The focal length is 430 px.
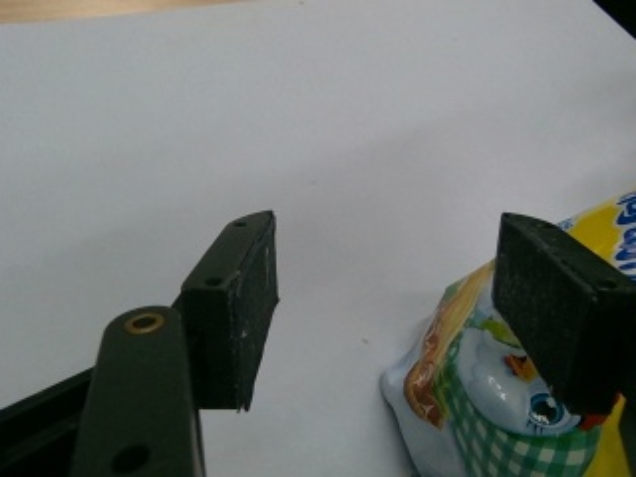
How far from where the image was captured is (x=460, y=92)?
1.129 feet

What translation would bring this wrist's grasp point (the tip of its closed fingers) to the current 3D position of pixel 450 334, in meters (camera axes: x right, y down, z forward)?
(0.035, 0.031, 0.054)

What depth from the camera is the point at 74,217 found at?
0.676ft

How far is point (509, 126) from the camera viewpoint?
1.113ft

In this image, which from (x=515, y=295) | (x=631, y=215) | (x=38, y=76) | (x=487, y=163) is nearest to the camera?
(x=515, y=295)

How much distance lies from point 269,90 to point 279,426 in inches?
8.06

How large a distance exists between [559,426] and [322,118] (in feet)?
0.728

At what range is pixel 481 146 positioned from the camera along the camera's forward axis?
316 millimetres

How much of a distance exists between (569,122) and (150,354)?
0.410 m

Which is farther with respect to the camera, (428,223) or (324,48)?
(324,48)

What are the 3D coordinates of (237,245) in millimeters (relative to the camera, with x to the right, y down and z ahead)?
(-17, 1, 91)

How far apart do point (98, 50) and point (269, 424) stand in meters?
0.235

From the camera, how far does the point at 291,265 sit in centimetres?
22.3

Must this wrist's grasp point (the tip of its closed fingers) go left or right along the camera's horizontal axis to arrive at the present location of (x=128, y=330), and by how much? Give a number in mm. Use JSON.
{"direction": "left", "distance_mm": 47}

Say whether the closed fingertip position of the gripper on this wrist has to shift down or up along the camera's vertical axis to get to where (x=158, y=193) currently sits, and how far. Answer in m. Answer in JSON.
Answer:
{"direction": "up", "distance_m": 0.029}

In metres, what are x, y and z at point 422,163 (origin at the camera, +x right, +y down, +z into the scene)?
(0.071, -0.051, 0.289)

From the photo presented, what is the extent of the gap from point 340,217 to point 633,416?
19.0cm

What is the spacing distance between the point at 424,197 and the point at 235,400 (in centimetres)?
21.9

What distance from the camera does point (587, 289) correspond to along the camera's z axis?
7.0 cm

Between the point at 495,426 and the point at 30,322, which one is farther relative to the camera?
the point at 30,322

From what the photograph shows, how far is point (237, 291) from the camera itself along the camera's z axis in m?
0.077

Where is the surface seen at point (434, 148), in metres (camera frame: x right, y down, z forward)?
(0.083, -0.064, 0.300)

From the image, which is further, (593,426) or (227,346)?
(593,426)

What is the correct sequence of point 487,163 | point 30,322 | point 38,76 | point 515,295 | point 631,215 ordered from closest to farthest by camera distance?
point 515,295 → point 631,215 → point 30,322 → point 38,76 → point 487,163

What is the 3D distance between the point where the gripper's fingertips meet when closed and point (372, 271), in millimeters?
124

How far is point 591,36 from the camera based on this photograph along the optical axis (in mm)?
469

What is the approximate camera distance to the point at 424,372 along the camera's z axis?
17.1 centimetres
